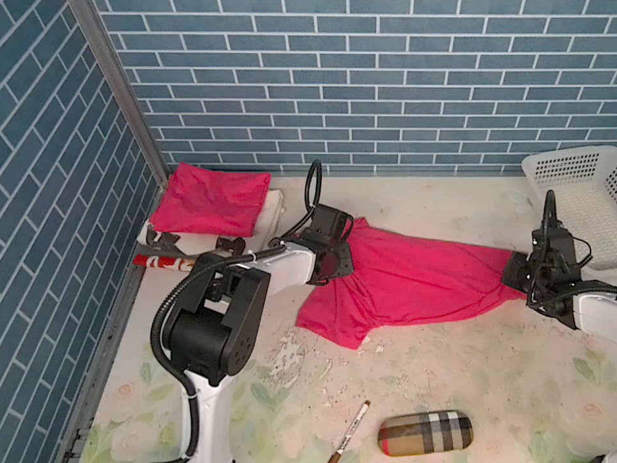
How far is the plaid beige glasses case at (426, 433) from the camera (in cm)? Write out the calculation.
Physical span ~ 16.5 cm
Opposite edges: (378, 437), (474, 429)
Span in the image = sqrt((474 - 378)**2 + (437 - 429)**2) = 96 px
Focal length ~ 480 px
Distance from the camera = focal length * physical span / span in the image = 480 * 16.5 / 96 = 82.5 cm
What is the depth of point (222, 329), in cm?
55.2
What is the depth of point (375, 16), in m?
0.944
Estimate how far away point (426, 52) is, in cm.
100.1
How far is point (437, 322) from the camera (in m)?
0.969
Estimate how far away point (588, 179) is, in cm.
119.7
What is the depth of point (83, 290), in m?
0.925
